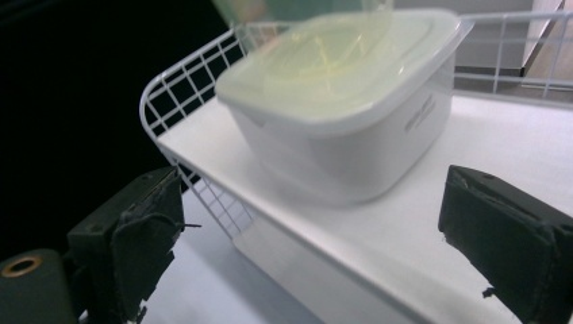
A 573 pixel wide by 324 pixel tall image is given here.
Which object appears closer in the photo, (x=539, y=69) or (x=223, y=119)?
(x=223, y=119)

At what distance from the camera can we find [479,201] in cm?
7.7

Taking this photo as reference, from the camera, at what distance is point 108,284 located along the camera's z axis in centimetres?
6.2

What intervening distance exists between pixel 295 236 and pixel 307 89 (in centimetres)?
8.1

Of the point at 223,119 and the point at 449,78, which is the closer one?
the point at 449,78

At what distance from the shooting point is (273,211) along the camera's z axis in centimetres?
17.9

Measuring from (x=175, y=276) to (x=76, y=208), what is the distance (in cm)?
83.0

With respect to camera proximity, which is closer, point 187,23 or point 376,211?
point 376,211

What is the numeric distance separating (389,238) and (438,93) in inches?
3.16

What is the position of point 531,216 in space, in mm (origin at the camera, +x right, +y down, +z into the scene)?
(55, 12, 65)

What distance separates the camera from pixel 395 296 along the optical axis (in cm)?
12.2

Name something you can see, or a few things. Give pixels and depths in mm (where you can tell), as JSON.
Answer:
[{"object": "container", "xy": [352, 127], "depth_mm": 122}, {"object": "rack", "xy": [177, 88]}]

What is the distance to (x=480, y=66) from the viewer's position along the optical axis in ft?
4.948

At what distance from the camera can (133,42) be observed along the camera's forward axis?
0.978m

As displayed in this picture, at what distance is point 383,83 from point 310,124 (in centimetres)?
3.8

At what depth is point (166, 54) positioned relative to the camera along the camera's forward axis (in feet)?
3.468

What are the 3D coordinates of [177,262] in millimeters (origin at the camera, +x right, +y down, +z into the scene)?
(-165, 154, 446)

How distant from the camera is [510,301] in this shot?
2.75 inches
